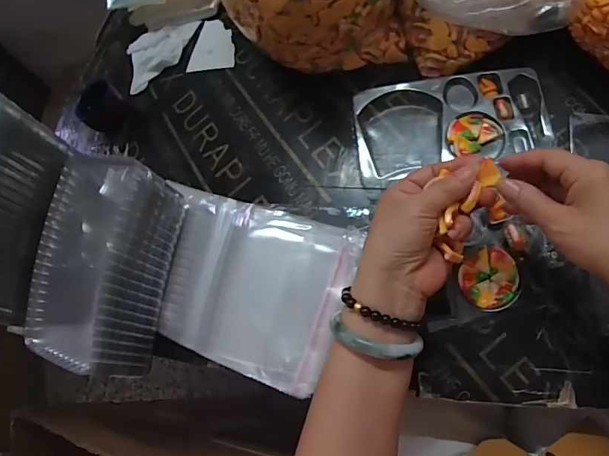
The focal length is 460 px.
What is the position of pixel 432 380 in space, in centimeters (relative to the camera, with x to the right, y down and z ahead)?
(11.2, 13.7, 38.5)

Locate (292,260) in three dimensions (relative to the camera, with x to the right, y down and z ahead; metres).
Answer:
(-0.012, 0.031, 0.448)

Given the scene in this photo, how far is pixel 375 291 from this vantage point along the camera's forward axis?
31.0cm

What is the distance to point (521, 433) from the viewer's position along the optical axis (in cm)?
43.0

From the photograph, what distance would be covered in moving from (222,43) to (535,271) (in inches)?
19.32

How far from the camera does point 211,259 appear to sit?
1.595ft

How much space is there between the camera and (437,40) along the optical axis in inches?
17.68

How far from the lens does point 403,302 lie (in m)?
0.311

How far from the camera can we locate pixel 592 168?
0.840 ft

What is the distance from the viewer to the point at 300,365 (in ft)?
1.377

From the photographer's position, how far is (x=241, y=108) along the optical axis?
1.801ft

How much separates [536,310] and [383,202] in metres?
0.179

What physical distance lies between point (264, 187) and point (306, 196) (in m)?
0.053

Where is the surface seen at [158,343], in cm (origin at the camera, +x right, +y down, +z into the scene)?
(-16.9, 11.8, 48.5)

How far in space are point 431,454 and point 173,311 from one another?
1.049ft

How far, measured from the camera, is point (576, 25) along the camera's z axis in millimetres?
397
